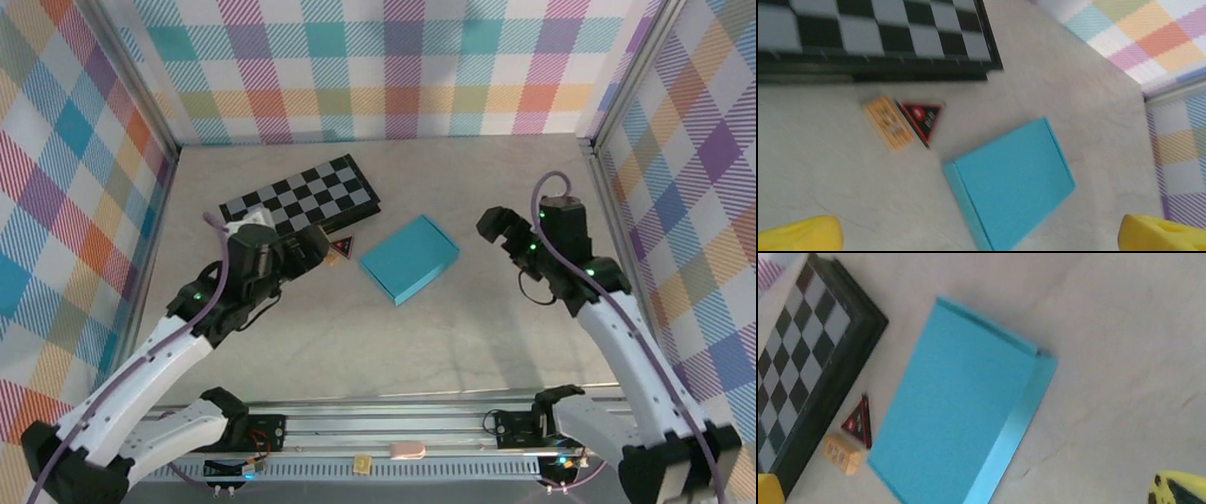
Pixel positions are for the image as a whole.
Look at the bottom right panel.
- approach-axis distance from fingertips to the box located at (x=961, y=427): 19.8cm
